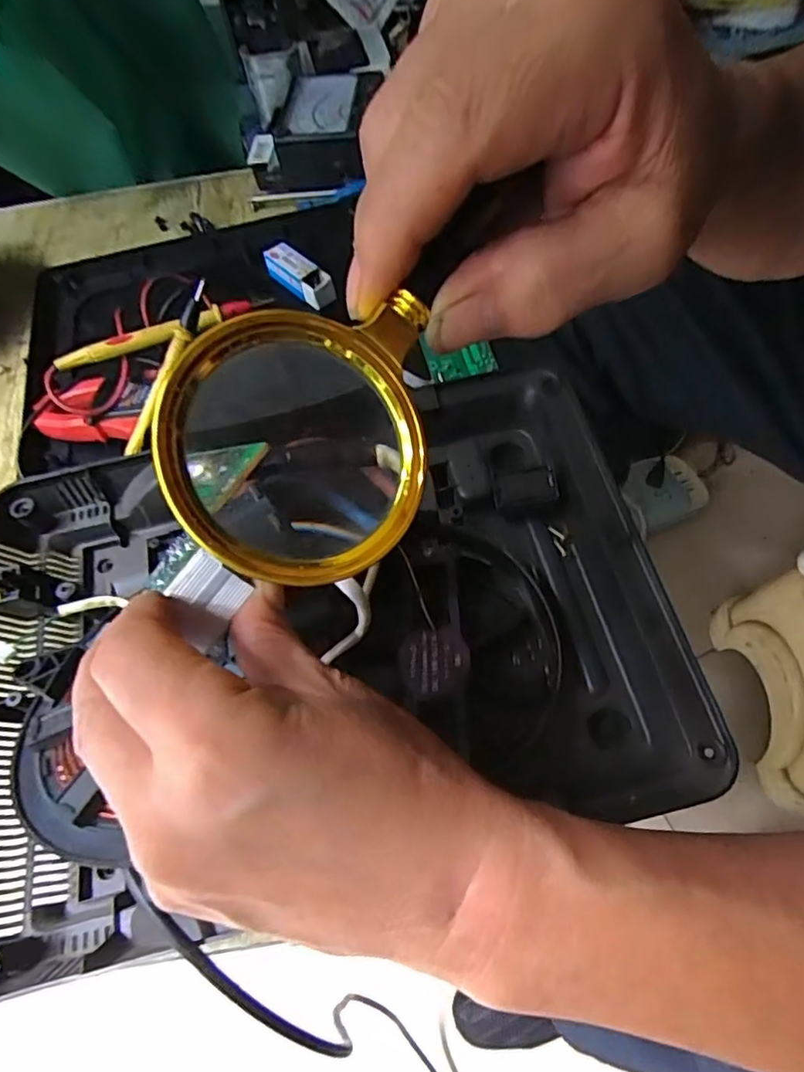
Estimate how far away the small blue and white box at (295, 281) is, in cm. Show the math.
Edge pixels: (264, 250), (334, 301)
Real size ≈ 7.0 cm
Size in pixels = √((334 − 264)² + (301 − 250)²) = 87 px
Focal length ≈ 590 px
Distance = focal length × real size / size in pixels = 590 × 7.0 / 87 = 47.5 cm
